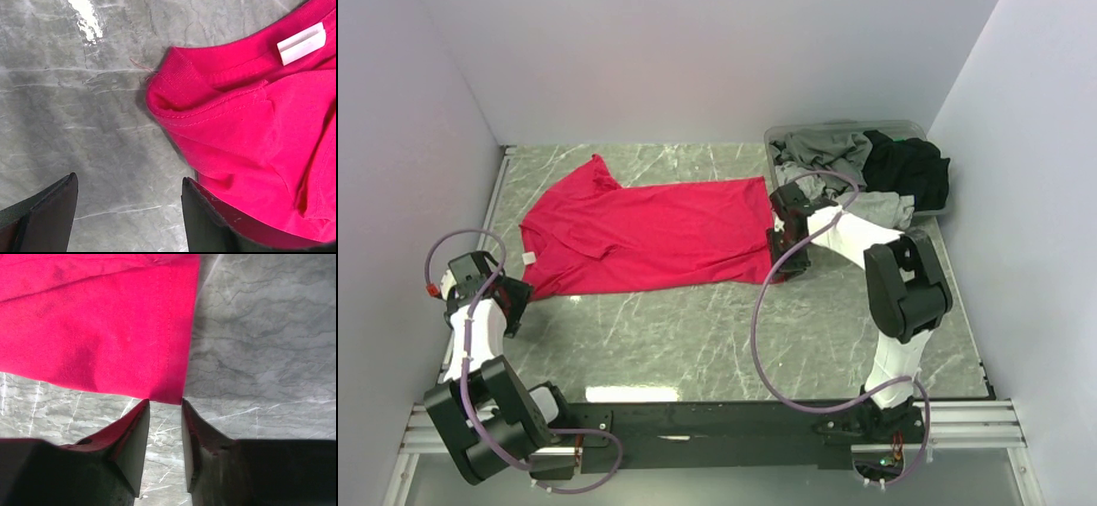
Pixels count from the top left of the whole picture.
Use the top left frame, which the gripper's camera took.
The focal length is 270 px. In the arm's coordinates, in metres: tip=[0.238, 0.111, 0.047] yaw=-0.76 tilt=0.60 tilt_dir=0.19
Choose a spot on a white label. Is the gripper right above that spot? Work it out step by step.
White label: at (302, 43)
Where the gripper would land: (110, 155)
Offset right in the picture ~ 0.118 m
Offset up in the picture ~ 0.072 m
Picture right, in the arm's axes = (cos(yaw), sin(yaw)) = (cos(-0.76), sin(-0.76)) = (0.725, -0.689)
Picture up, in the arm's axes = (-sin(yaw), cos(yaw)) = (0.689, 0.725)
Move = offset right * picture right + offset up * picture up = 0.118 * (0.725, -0.689) + 0.072 * (0.689, 0.725) = (0.135, -0.029) m
Goal = tip + move = (0.238, 0.111) + (0.135, -0.029) = (0.373, 0.082) m
Distance to move = sqrt(0.135**2 + (-0.029)**2) = 0.138 m
Lined up (within 0.02 m)? 0.138 >= 0.02, so no
